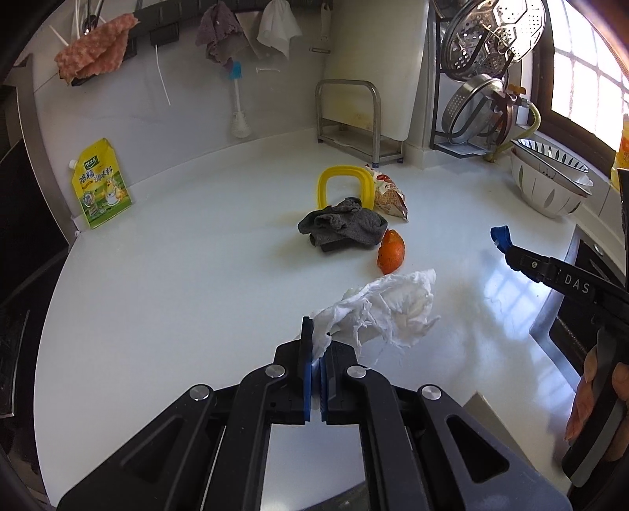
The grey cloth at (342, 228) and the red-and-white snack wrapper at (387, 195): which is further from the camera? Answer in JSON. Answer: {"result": "red-and-white snack wrapper"}
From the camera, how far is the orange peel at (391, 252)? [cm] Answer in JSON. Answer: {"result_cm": 22.5}
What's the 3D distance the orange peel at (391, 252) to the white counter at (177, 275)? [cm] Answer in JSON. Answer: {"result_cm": 23.7}
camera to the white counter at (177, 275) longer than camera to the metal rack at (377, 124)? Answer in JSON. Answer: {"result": false}
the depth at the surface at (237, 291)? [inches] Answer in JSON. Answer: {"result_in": 9.0}
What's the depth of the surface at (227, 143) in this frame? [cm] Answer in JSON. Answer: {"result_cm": 47.3}
